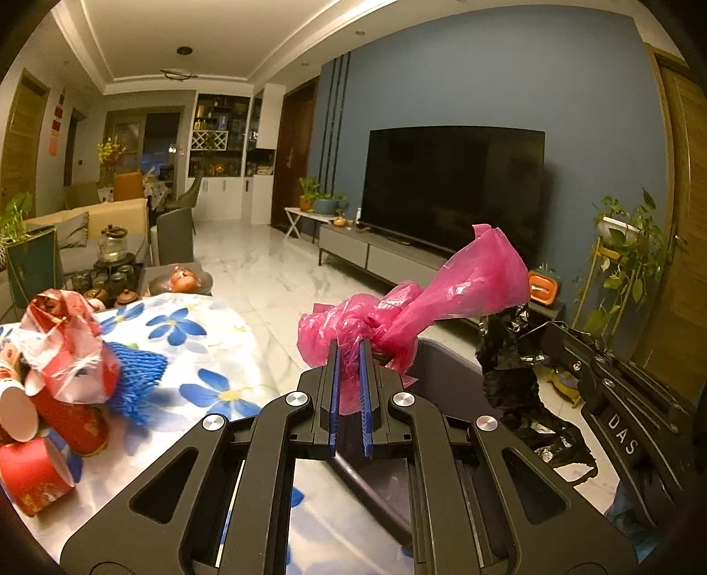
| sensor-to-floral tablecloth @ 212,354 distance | 0.30 m |
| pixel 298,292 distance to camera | 1.91 m |
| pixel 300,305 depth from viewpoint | 1.71 m |
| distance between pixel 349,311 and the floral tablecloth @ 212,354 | 0.26 m |
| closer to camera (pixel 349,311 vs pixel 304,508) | pixel 349,311 |
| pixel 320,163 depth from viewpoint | 3.03 m |
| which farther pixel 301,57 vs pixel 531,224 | pixel 301,57 |
